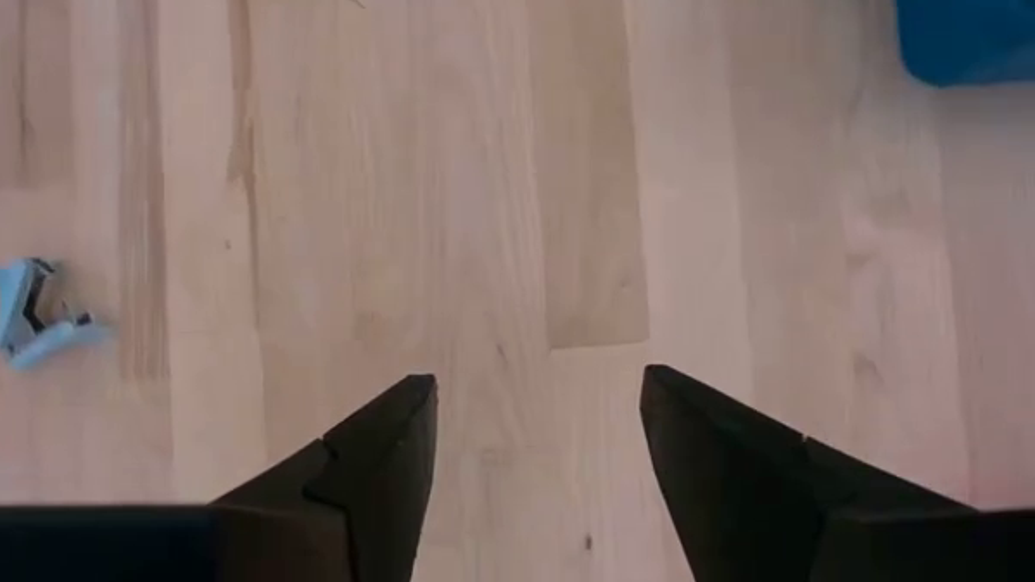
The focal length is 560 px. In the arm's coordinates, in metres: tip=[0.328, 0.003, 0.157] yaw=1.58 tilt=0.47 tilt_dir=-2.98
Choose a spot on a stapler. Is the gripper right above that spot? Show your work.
Stapler: pixel (30, 335)
Where the gripper would land: (532, 364)
Error right in the picture ≈ -0.236 m
Error up in the picture ≈ 0.013 m
Picture right, in the arm's axes = (cos(yaw), sin(yaw)) = (cos(1.58), sin(1.58)) = (-0.009, 1.000)
Picture up, in the arm's axes = (-sin(yaw), cos(yaw)) = (-1.000, -0.009)
Move = error right · picture right + error up · picture up = -0.236 · (-0.009, 1.000) + 0.013 · (-1.000, -0.009) = (-0.011, -0.236) m
Goal = tip + move = (0.328, 0.003) + (-0.011, -0.236) = (0.317, -0.233) m
Distance to move = √((-0.011)² + (-0.236)²) = 0.236 m
Lined up (within 0.02 m)? 0.236 ≥ 0.02, so no
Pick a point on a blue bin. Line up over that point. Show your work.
Blue bin: pixel (963, 16)
Where the gripper would land: (532, 364)
Error right in the picture ≈ 0.174 m
Error up in the picture ≈ 0.141 m
Picture right, in the arm's axes = (cos(yaw), sin(yaw)) = (cos(1.58), sin(1.58)) = (-0.009, 1.000)
Picture up, in the arm's axes = (-sin(yaw), cos(yaw)) = (-1.000, -0.009)
Move = error right · picture right + error up · picture up = 0.174 · (-0.009, 1.000) + 0.141 · (-1.000, -0.009) = (-0.143, 0.173) m
Goal = tip + move = (0.328, 0.003) + (-0.143, 0.173) = (0.185, 0.176) m
Distance to move = √((-0.143)² + 0.173²) = 0.224 m
Lined up before moving (within 0.02 m)? 0.224 ≥ 0.02, so no
